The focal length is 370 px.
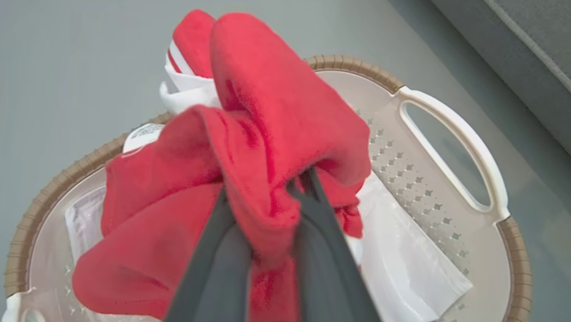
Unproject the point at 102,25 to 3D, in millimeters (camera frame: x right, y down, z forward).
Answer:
(-229, -170, 430)

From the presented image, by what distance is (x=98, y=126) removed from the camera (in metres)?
0.387

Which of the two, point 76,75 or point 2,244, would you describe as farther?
point 76,75

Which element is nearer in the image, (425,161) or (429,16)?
(425,161)

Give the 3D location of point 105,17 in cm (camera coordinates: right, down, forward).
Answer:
(-22.8, -18.2, 43.5)

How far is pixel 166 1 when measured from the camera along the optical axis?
45.9 centimetres

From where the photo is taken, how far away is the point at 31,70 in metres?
0.394

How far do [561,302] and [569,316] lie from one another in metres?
0.015

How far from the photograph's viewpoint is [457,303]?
29.0cm

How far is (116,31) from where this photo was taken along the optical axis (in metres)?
0.431

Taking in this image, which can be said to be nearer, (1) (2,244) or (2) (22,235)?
(2) (22,235)

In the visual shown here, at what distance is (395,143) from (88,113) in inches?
12.74

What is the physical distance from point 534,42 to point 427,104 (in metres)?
0.200

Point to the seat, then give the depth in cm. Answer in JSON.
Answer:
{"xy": [568, 4], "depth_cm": 32.7}

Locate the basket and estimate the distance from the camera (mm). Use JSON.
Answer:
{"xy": [519, 276], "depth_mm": 248}

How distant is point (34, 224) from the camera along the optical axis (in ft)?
0.677

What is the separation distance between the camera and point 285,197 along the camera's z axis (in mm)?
80

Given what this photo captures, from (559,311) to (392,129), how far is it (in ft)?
0.950

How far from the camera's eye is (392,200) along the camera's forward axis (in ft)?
1.129
